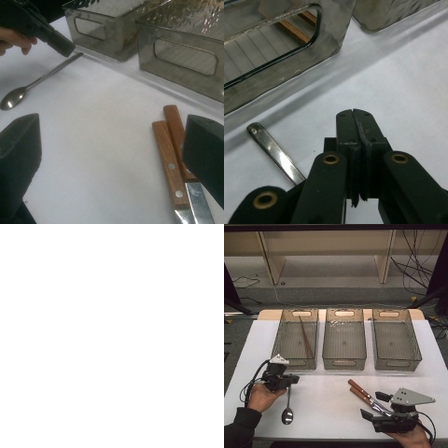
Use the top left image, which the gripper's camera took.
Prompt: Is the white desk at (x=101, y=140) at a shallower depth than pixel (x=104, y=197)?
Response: no

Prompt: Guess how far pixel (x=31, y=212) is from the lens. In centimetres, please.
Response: around 18.8 centimetres

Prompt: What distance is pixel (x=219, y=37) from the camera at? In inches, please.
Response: around 14.2 inches

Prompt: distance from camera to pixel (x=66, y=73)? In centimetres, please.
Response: around 35.1 centimetres

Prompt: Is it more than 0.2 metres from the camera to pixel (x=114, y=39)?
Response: yes

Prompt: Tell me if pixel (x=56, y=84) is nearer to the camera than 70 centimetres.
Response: yes

